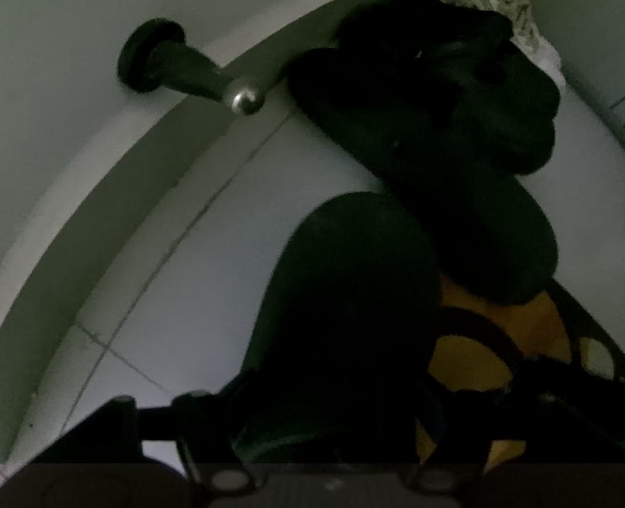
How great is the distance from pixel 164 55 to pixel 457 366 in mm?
276

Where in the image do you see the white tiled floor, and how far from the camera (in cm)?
[194, 265], 24.2 cm

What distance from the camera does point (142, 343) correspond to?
217 millimetres

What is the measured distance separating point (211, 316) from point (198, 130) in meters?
0.13

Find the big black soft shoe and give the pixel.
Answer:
[350,319]

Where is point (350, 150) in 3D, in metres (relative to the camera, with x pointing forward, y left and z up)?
(0.289, -0.031, 0.088)

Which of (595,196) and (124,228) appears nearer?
(124,228)

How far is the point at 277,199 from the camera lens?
0.27 metres

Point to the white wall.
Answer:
(50, 52)

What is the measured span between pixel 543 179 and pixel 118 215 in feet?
1.40

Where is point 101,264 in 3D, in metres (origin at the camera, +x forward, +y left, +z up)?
(0.216, 0.148, -0.003)

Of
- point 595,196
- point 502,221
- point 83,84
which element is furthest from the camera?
point 595,196

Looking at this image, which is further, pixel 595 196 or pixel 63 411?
pixel 595 196

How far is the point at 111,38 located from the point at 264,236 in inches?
6.81

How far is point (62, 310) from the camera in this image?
18.9 cm

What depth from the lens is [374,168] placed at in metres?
0.28

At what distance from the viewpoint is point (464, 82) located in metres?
0.28

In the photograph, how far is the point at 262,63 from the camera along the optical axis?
0.24 m

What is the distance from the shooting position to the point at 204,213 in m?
0.26

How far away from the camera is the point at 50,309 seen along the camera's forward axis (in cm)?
17.3
